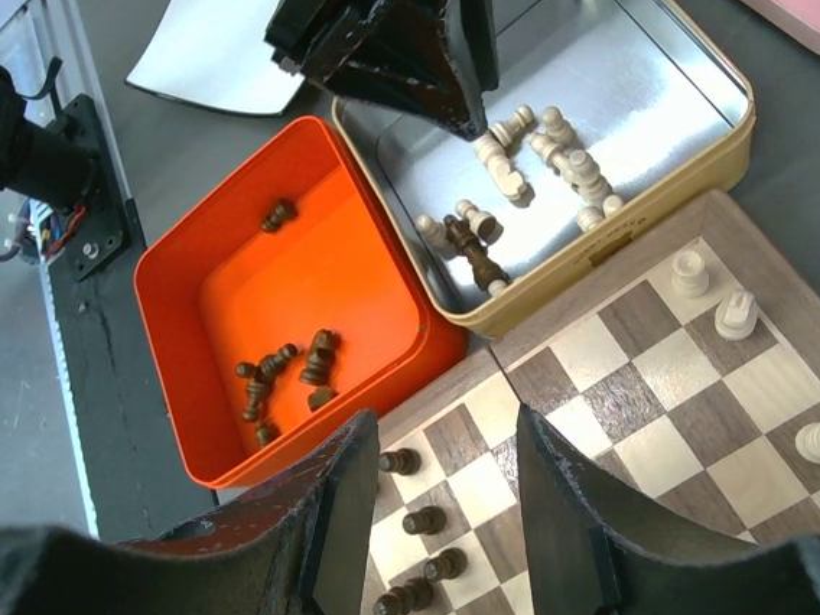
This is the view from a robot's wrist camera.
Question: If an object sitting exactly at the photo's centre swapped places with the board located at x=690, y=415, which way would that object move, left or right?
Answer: Right

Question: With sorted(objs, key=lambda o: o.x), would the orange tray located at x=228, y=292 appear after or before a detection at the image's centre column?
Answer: Before

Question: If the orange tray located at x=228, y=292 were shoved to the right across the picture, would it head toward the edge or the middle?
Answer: The middle

